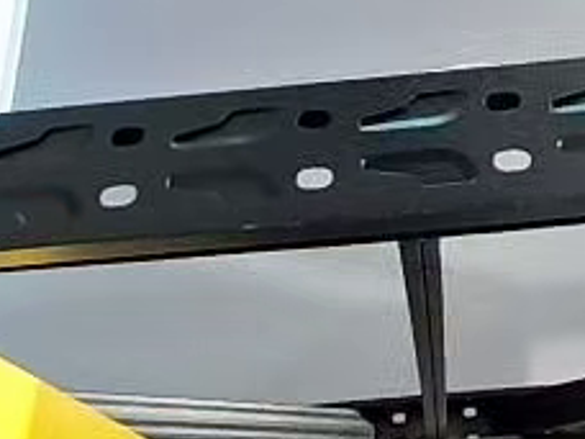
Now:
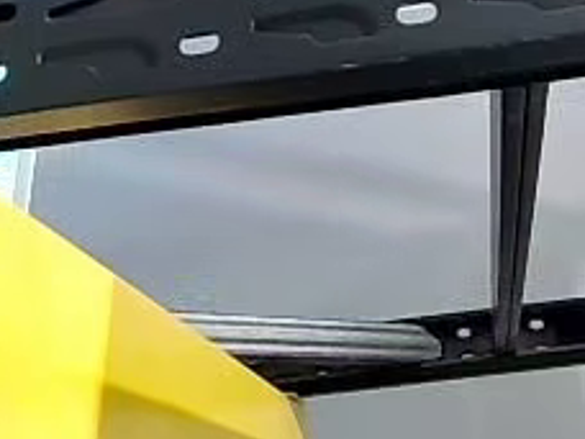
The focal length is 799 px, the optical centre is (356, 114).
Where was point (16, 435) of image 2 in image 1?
out of view
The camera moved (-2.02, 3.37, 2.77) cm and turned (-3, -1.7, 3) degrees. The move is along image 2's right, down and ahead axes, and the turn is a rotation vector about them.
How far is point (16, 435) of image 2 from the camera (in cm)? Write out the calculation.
Match in image 1: out of view, so can't triangulate
Estimated depth ~ 22.0 cm
